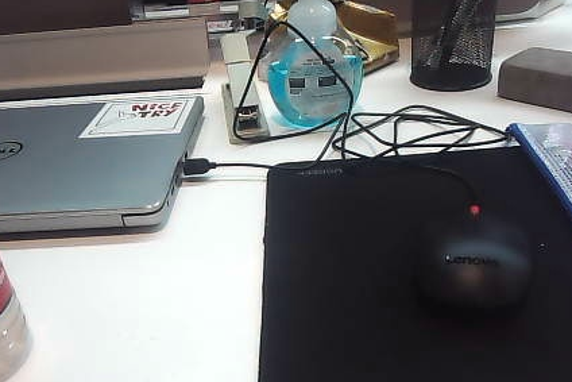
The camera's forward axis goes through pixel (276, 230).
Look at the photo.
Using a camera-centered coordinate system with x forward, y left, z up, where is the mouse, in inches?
(12.7, -4.1, -0.6)
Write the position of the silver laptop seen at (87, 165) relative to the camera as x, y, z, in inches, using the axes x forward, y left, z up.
(19.1, 5.9, 2.0)
